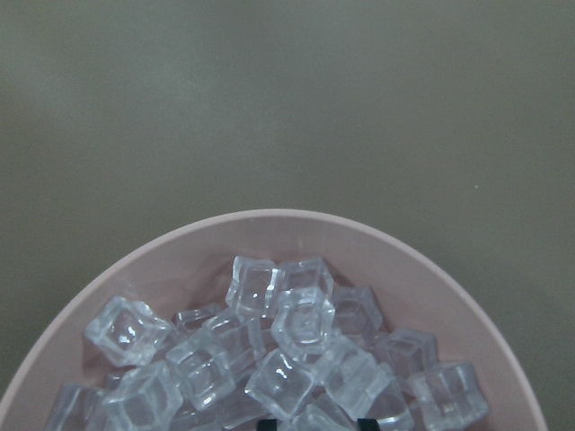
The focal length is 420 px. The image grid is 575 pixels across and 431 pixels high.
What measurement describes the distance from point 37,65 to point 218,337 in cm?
26.9

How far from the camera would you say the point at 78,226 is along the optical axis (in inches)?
10.78

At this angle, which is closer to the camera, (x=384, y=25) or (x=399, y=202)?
(x=399, y=202)

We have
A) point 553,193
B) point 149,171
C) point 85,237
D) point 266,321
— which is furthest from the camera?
point 553,193

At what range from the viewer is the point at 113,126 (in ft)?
1.01

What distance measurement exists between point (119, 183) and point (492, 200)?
271 millimetres

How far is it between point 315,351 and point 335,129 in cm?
19.1

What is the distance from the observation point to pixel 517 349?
269 mm

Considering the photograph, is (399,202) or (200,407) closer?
(200,407)

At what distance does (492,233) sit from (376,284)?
0.477 ft

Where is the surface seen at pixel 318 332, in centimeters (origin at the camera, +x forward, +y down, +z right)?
(18.8, 5.2, 1.4)

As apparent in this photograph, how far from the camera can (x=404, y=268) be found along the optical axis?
7.26 inches

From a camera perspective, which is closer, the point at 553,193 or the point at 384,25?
the point at 553,193

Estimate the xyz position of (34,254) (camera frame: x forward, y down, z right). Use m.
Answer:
(0.264, 0.023, -0.160)

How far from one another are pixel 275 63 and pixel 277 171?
0.10 meters

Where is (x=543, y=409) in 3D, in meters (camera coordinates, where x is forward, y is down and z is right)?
(0.255, 0.118, 0.157)

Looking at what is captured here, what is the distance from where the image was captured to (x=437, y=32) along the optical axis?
380mm

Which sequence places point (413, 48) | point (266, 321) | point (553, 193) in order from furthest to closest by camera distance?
1. point (413, 48)
2. point (553, 193)
3. point (266, 321)

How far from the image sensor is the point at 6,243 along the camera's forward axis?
0.869ft

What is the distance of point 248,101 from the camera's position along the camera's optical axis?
12.88 inches

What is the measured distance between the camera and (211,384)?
0.18m

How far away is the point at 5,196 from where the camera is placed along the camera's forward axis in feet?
0.91

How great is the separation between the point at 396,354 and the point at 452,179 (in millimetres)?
171
